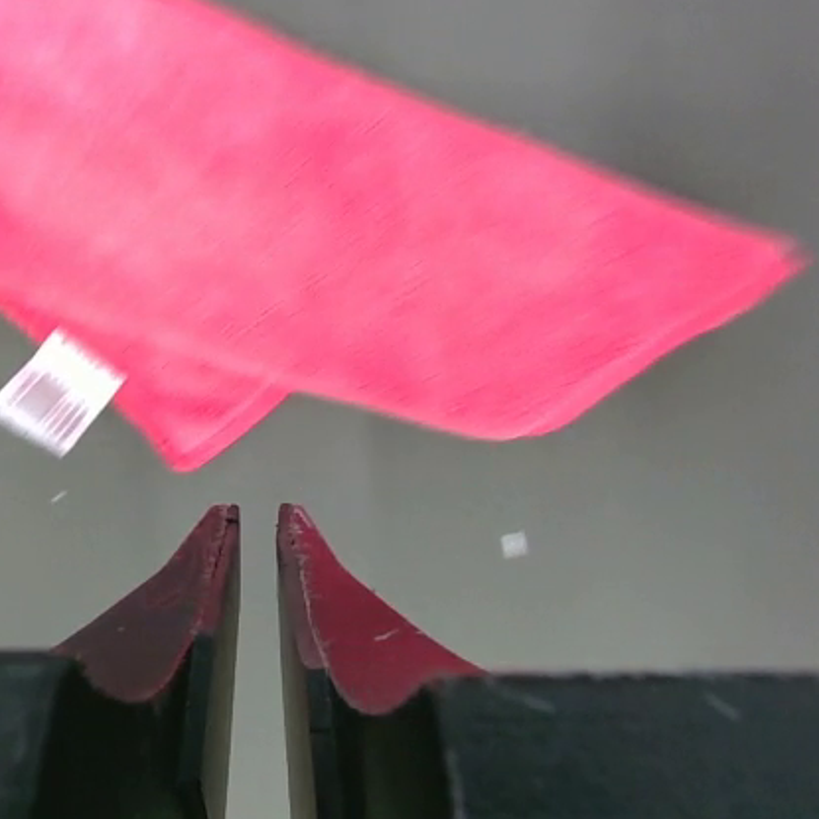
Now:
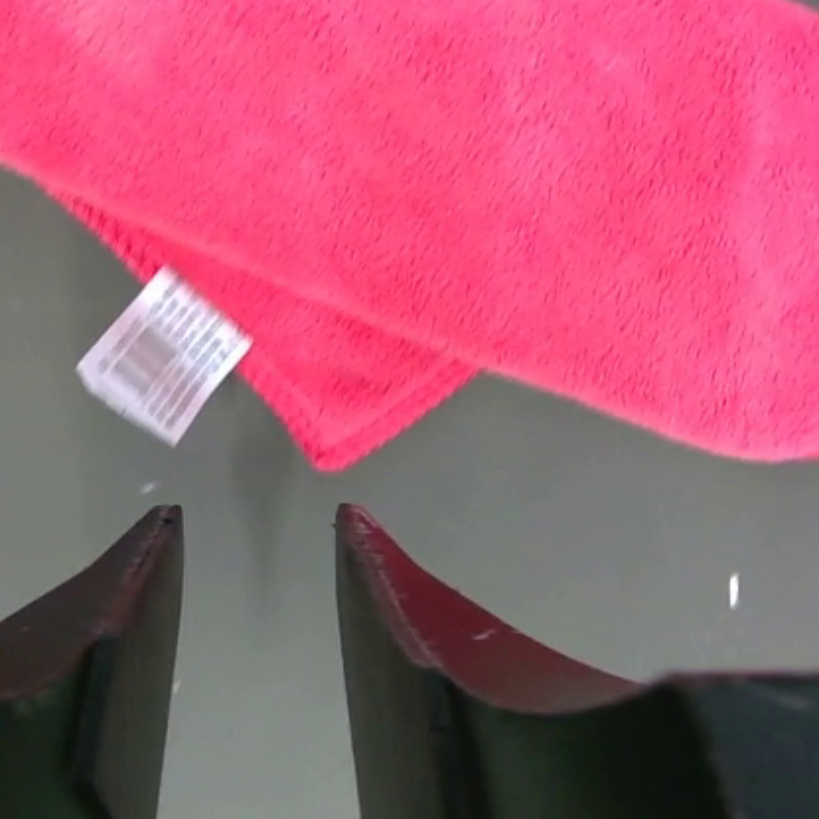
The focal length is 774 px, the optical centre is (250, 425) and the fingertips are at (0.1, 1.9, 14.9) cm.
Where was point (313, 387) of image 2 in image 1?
[169, 411]
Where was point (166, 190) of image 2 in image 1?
[50, 275]
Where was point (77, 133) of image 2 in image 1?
out of view
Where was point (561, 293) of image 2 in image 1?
[336, 328]
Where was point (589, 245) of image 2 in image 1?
[349, 293]
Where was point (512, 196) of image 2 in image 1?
[290, 263]
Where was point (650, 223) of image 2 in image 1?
[392, 275]
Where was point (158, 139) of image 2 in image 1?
[40, 241]
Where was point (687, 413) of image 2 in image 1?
[442, 407]
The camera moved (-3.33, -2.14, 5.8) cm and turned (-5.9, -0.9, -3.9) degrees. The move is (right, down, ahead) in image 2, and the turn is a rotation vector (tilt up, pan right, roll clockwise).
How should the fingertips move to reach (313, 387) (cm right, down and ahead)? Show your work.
Same point in image 1: (169, 411)
Lens distortion: small
Corrected for the turn = (169, 411) rotated by (5.9, 0.9, 3.9) degrees = (185, 326)
Parallax in x = 185 - 313 = -128 px
Pixels from centre = 185 - 250 = -65 px
Depth = (focal length * move right - pixels from centre * move ahead) / parallax = (774 * (-3.33) - (-65) * 5.8) / (-128) = (-2577.42 - (-377)) / (-128) = -2200.42 / (-128) = 17.2 cm
Right of the camera = (x - centre x) * depth / focal length = (313 - 250) * 17.2 / 774 = 1.4 cm
Down from the camera = (y - centre y) * depth / focal length = (387 - 425) * 17.2 / 774 = -0.8 cm
From the fingertips = (right, down, depth) - fingertips = (1.4, -0.8, 17.2) - (0.1, 1.9, 14.9) = (1.3, -2.7, 2.3) cm
Between the fingers? no
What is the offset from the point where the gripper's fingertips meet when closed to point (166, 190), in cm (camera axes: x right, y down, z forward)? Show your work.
Same point in image 1: (50, 275)
Lens distortion: small
Corrected for the turn = (50, 275) rotated by (5.9, 0.9, 3.9) degrees = (71, 178)
Parallax in x = 71 - 166 = -95 px
Pixels from centre = 71 - 250 = -179 px
Depth = (focal length * move right - pixels from centre * move ahead) / parallax = (774 * (-3.33) - (-179) * 5.8) / (-95) = (-2577.42 - (-1038.2)) / (-95) = -1539.22 / (-95) = 16.2 cm
Right of the camera = (x - centre x) * depth / focal length = (166 - 250) * 16.2 / 774 = -1.8 cm
Down from the camera = (y - centre y) * depth / focal length = (190 - 425) * 16.2 / 774 = -4.9 cm
From the fingertips = (right, down, depth) - fingertips = (-1.8, -4.9, 16.2) - (0.1, 1.9, 14.9) = (-1.9, -6.8, 1.3) cm
Between the fingers? no
